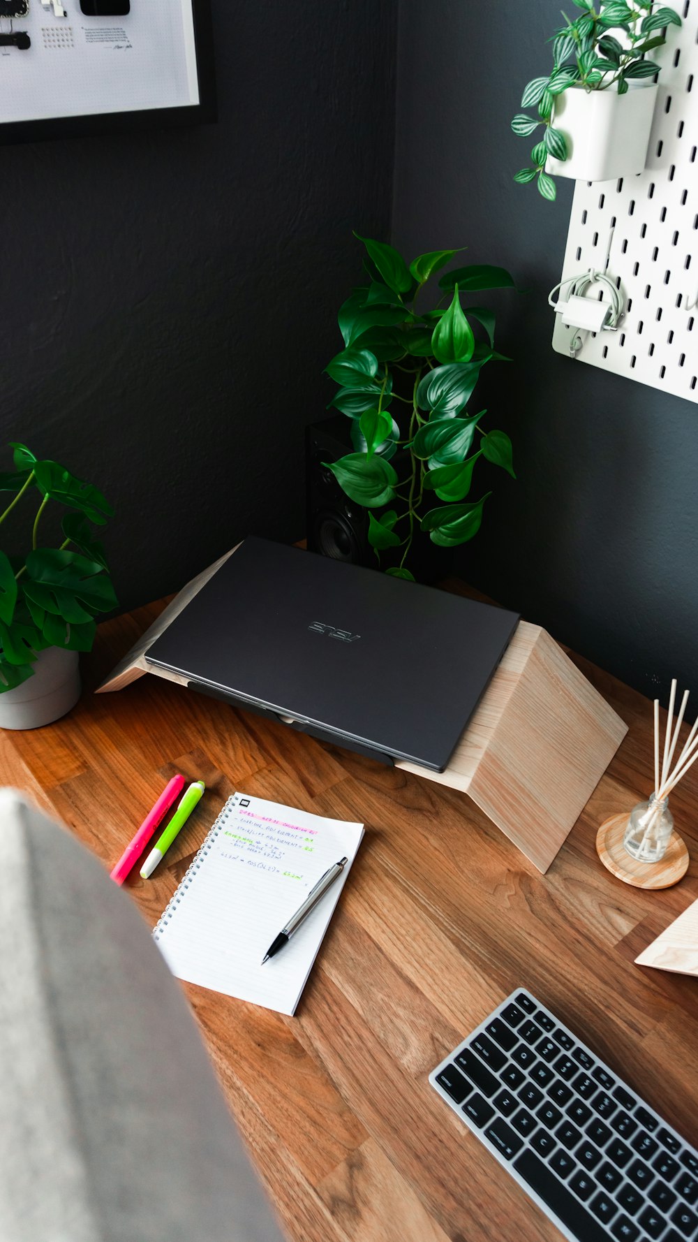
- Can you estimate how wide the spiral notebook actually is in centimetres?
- 14.3 centimeters.
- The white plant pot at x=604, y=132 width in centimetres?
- 12.4 centimeters.
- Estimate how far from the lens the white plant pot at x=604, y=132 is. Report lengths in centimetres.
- 107.3 centimeters.
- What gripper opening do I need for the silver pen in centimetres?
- 0.9 centimeters.
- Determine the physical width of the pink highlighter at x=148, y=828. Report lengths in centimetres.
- 1.4 centimeters.
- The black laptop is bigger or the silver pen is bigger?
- The black laptop.
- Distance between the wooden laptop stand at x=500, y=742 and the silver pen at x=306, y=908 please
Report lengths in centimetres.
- 24.6 centimeters.
